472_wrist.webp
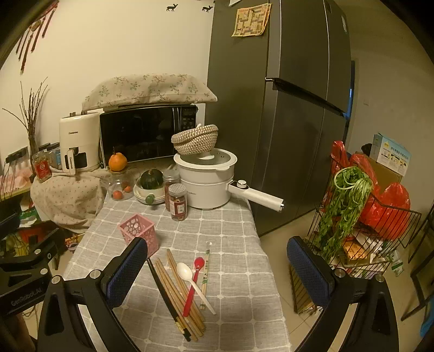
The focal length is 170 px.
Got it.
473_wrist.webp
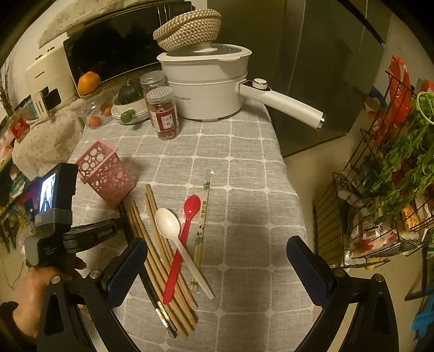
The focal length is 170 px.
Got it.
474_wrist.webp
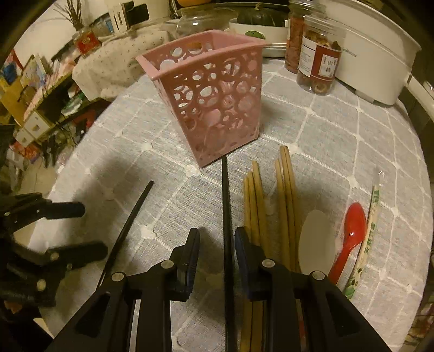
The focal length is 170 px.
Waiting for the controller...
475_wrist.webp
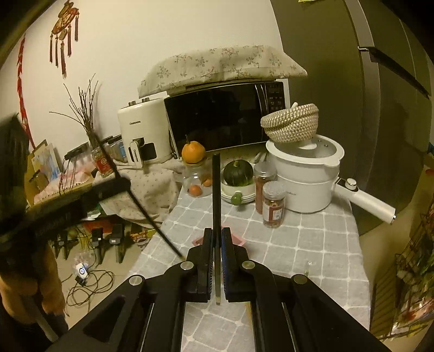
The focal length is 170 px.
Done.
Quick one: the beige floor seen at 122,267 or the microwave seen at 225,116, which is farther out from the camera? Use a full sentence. From the camera's viewpoint, the farther of the microwave seen at 225,116 and the beige floor seen at 122,267 is the beige floor.
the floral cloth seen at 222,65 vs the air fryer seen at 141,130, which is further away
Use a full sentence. Of the floral cloth seen at 222,65 and the air fryer seen at 141,130, the more distant from the viewpoint is the air fryer.
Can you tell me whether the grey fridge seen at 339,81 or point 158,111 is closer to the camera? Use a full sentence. Measured from the camera, the closer of the grey fridge seen at 339,81 and point 158,111 is the grey fridge seen at 339,81.
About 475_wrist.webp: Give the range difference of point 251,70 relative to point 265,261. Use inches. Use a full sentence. Relative to point 265,261, point 251,70 is further back by 3.8 in.
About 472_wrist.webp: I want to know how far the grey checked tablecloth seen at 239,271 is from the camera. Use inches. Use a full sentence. The grey checked tablecloth seen at 239,271 sits 15.6 in from the camera.
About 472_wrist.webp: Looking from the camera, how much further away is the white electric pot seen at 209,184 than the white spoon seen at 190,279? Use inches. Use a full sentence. The distance from the camera to the white electric pot seen at 209,184 exceeds that to the white spoon seen at 190,279 by 7.8 in.
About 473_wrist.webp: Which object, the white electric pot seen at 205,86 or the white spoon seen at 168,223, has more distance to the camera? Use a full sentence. Between the white electric pot seen at 205,86 and the white spoon seen at 168,223, the one lying at greater depth is the white electric pot.
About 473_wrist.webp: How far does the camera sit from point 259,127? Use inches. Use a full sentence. The depth of point 259,127 is 15.3 in.
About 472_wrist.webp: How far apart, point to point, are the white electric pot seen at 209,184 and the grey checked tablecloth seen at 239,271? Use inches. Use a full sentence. Taking depth into account, the white electric pot seen at 209,184 and the grey checked tablecloth seen at 239,271 are 11.4 in apart.
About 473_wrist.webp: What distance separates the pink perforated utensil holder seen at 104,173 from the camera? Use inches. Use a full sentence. As far as I can tell, the pink perforated utensil holder seen at 104,173 is 8.5 in from the camera.
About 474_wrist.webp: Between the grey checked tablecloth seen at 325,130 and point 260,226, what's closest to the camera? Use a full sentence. Comparing how far the grey checked tablecloth seen at 325,130 and point 260,226 are from the camera, the nearer is point 260,226.
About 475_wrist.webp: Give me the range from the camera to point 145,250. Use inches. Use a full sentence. In camera coordinates, point 145,250 has a depth of 16.9 in.
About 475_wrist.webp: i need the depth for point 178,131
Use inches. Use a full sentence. Point 178,131 sits 22.4 in from the camera.
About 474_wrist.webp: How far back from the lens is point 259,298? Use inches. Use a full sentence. Point 259,298 appears at a camera distance of 2.5 in.
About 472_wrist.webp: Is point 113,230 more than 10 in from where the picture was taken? Yes
